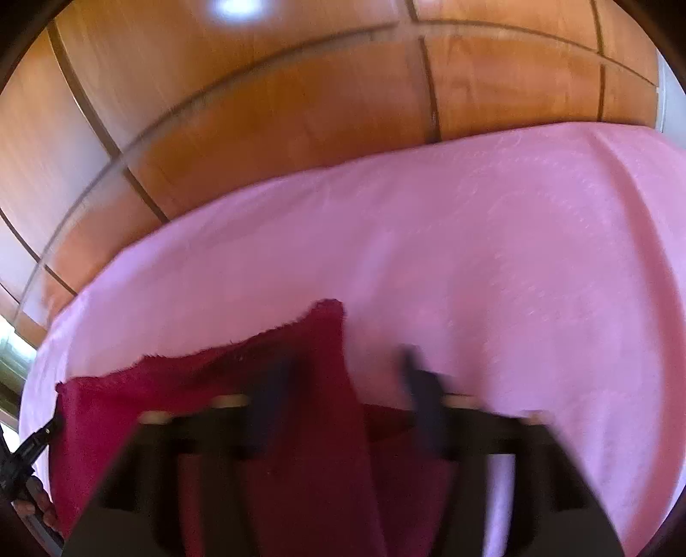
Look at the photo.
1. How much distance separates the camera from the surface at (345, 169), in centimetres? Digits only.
24.5
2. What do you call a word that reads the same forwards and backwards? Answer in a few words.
A palindrome
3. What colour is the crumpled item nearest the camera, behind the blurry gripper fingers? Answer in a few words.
Dark red
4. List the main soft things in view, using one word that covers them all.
Cloths
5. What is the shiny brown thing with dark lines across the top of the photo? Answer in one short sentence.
It is a wooden panelled surface.
